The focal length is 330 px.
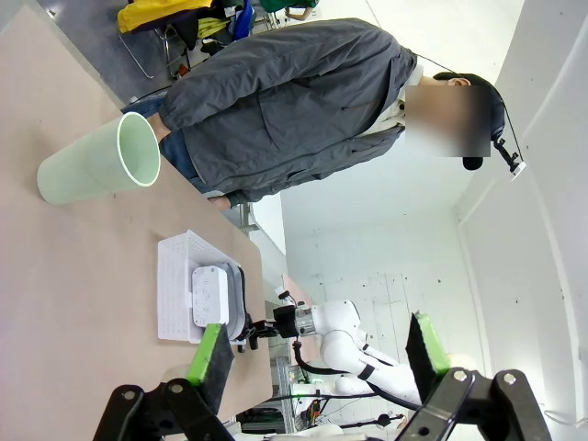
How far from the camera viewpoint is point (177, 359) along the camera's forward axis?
602 mm

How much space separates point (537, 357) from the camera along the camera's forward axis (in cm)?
213.6

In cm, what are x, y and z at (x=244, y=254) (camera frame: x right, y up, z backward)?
(-19.6, -6.0, -114.6)

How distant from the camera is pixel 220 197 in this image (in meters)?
1.014

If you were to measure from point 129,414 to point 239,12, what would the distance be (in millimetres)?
2837

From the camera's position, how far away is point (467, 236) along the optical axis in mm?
3658

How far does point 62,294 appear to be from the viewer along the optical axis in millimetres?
351

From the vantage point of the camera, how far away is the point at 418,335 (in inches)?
4.75

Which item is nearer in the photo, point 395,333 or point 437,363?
point 437,363

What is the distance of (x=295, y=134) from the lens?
767mm

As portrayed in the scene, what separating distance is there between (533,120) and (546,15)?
0.850 metres

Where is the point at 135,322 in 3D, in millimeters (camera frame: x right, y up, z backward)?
(-279, -145, -500)

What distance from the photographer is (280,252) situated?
1.844 meters

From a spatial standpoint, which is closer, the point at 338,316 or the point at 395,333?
the point at 338,316

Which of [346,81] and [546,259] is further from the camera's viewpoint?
[546,259]

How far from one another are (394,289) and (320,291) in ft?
2.779

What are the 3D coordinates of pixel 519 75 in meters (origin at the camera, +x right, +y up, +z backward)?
(1.763, 1.299, -2.045)

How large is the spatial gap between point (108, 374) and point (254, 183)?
25.24 inches

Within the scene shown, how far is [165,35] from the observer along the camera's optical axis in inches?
87.18

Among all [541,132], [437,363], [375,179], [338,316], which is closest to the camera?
[437,363]

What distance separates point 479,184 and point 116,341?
3.612 meters

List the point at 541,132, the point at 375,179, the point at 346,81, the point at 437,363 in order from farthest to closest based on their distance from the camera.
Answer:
the point at 375,179 > the point at 541,132 > the point at 346,81 > the point at 437,363

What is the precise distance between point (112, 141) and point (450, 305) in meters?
3.820
